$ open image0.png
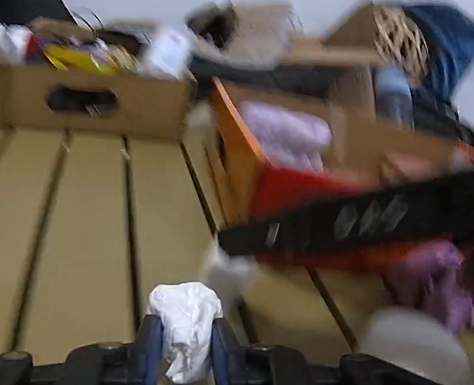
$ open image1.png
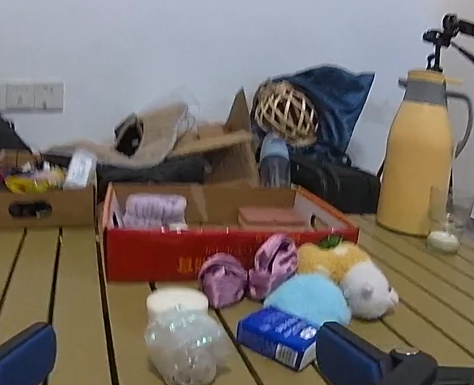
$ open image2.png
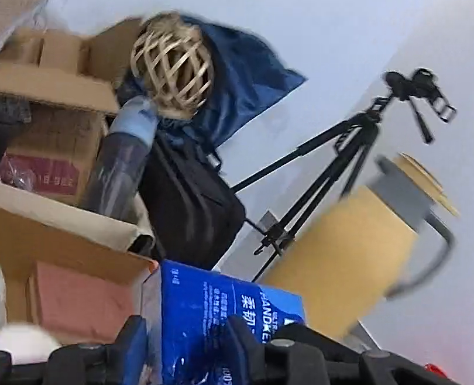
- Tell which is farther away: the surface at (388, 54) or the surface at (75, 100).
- The surface at (388, 54)
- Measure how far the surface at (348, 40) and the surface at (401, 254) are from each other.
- 89.5cm
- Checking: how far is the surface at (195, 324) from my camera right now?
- 14.6cm
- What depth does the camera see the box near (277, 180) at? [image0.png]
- 24.5cm
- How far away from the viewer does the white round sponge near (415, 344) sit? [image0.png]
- 18.7cm
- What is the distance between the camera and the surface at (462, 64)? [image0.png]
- 94.4cm
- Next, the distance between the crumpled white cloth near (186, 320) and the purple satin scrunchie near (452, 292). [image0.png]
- 17.7cm
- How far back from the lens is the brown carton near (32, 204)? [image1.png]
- 63.2cm
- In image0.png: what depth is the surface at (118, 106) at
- 41.1cm
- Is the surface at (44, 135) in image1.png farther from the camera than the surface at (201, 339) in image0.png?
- Yep
